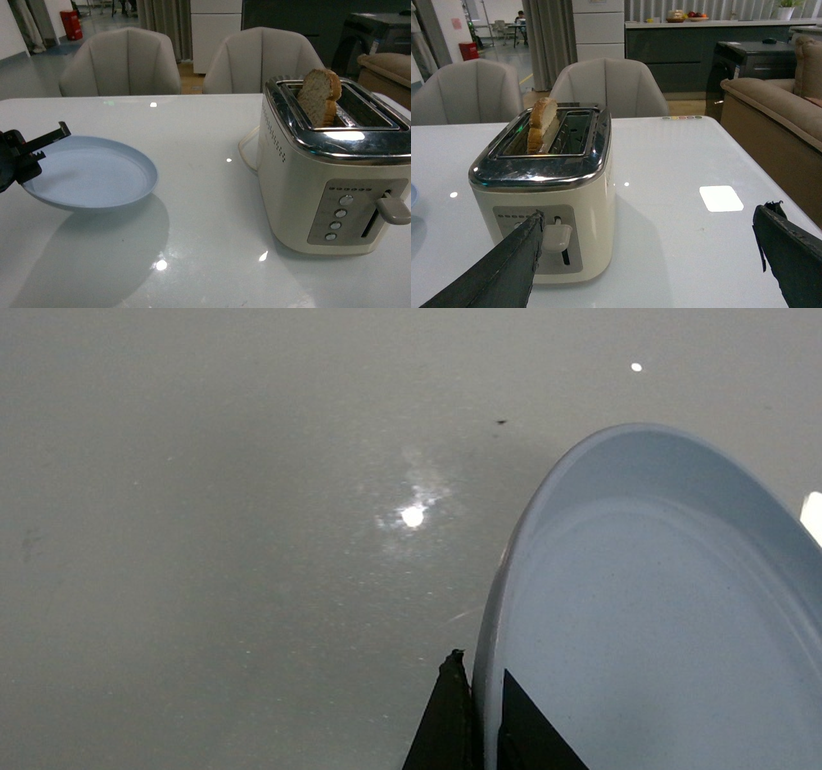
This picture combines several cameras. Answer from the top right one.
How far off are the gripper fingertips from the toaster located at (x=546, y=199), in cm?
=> 17.0
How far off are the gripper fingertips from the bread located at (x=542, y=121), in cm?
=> 25.7
